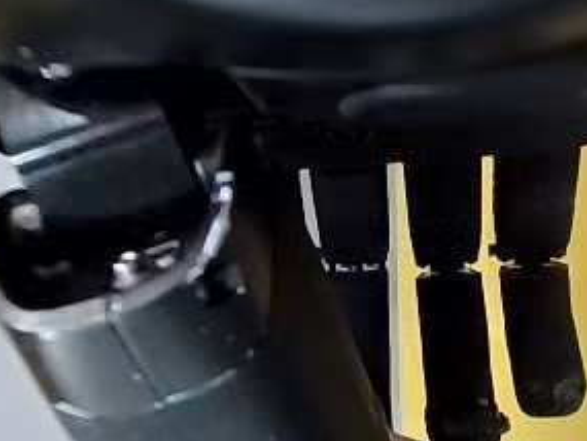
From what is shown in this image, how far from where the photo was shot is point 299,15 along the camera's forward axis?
0.169 ft

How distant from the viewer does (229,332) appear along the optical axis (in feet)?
0.183

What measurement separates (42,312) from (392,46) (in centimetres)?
3.7

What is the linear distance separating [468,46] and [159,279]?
0.105 feet

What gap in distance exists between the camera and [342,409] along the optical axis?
0.065m

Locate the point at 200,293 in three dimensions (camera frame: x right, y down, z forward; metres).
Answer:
(-0.008, 0.006, 0.054)

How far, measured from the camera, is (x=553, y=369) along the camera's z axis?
0.136 metres

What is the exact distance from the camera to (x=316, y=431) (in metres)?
0.061

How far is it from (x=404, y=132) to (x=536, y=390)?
3.67 inches

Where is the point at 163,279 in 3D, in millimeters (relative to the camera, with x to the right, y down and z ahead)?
(-11, 5, 54)

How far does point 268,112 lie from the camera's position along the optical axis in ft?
0.209

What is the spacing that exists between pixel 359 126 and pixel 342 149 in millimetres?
10

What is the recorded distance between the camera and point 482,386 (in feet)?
0.482

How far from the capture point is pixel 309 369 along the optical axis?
2.43 inches

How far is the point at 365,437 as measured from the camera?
67mm

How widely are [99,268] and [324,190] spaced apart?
0.083 metres

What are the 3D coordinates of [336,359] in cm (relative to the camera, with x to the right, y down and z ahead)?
(0.4, 1.5, 6.5)
